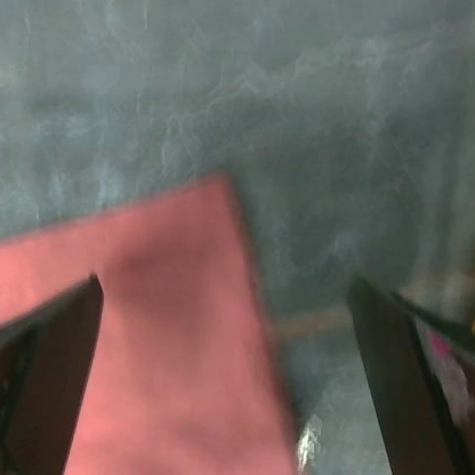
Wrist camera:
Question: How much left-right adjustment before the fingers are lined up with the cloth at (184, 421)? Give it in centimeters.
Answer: Left 1.6cm.

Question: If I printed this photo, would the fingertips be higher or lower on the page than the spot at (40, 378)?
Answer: Higher.

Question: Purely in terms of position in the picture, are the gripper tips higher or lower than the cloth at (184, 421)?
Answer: Higher.

